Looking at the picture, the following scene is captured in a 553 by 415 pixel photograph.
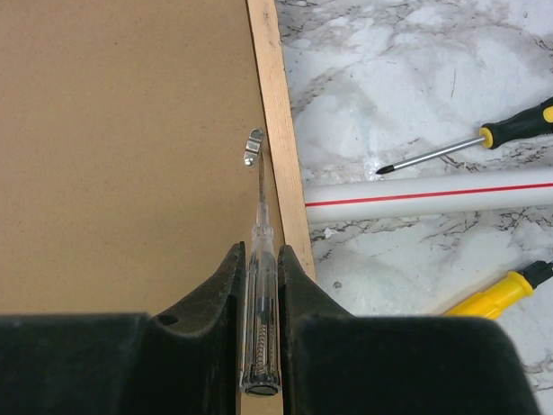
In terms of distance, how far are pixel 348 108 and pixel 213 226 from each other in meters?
0.124

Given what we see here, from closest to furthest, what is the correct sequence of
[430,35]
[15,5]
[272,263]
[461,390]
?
[461,390] → [272,263] → [15,5] → [430,35]

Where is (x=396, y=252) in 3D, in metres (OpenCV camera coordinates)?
(0.084, 0.032, 0.247)

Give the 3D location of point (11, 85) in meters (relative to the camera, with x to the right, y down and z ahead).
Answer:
(-0.162, -0.074, 0.215)

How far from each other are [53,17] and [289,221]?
0.613 ft

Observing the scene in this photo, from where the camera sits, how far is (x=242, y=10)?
21.0 cm

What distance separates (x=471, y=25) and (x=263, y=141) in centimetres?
17.3

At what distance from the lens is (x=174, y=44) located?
0.695 feet

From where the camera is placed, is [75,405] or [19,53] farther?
[19,53]

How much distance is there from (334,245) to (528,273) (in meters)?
0.128

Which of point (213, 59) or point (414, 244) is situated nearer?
point (213, 59)

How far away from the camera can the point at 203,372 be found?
0.053 metres

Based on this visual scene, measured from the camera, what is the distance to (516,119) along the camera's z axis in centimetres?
22.6

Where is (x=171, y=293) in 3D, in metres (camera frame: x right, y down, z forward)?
(-0.068, 0.055, 0.227)

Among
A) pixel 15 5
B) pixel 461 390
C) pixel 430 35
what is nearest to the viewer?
pixel 461 390

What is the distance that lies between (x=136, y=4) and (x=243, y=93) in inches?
3.19

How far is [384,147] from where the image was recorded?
0.246m

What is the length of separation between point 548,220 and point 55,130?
33.2 centimetres

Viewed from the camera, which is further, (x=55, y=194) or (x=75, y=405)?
(x=55, y=194)

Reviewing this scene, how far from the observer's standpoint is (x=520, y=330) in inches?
9.53

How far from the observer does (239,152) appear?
21.7 cm

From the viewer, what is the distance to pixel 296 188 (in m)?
0.178

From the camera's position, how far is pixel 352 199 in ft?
0.728
